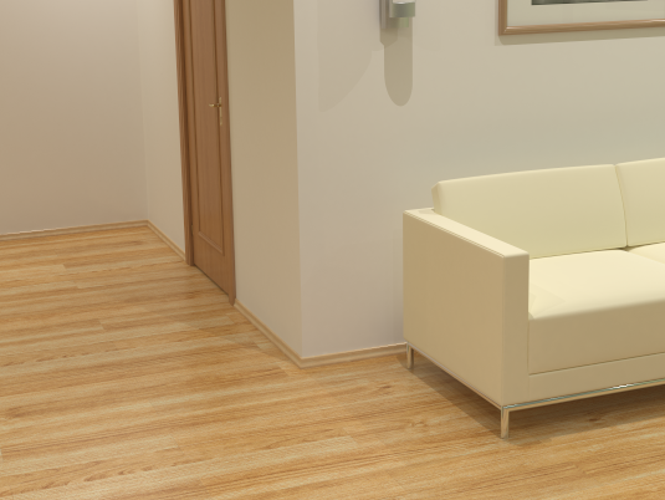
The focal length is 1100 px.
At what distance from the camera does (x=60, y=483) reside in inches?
158

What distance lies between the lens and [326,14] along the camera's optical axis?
479 cm

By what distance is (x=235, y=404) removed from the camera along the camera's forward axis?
4721 millimetres

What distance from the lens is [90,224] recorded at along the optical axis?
7.85 m

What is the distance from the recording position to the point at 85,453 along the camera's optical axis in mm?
4264

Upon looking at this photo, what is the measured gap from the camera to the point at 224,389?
4.89m

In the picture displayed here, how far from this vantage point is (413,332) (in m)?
4.98

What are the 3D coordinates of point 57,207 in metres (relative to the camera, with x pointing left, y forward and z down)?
(1.95, 7.73, -0.30)

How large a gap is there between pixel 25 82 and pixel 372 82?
134 inches

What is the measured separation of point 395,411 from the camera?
464 centimetres

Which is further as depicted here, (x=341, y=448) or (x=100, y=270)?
(x=100, y=270)

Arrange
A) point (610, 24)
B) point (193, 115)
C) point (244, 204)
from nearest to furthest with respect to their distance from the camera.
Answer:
point (610, 24) → point (244, 204) → point (193, 115)

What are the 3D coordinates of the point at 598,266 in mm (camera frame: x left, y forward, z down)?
(-1140, 4807, 70)

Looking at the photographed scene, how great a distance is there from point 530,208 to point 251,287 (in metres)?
1.58

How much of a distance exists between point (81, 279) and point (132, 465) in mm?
2689

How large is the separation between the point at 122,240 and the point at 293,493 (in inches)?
157

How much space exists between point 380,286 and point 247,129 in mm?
1066

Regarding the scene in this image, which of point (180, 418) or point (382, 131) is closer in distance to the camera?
point (180, 418)

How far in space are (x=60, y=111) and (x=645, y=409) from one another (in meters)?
4.64

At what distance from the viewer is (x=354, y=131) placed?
4.97 metres

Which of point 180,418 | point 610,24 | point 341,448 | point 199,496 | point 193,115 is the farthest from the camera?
point 193,115

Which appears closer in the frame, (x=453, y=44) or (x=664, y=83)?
(x=453, y=44)

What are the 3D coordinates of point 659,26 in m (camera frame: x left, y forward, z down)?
(-1.60, 5.44, -1.09)
